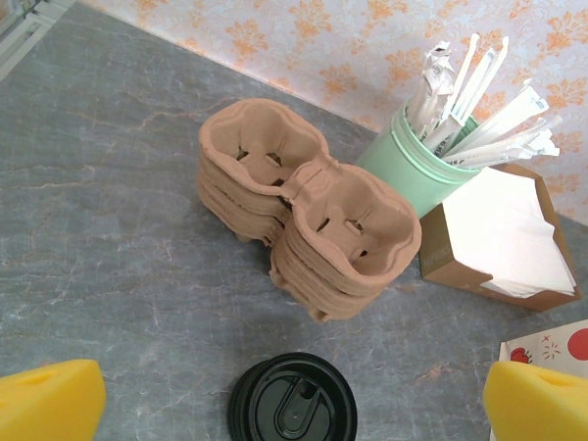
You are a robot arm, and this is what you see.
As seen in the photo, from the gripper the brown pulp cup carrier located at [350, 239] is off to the right.
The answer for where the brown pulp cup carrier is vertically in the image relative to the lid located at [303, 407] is up.
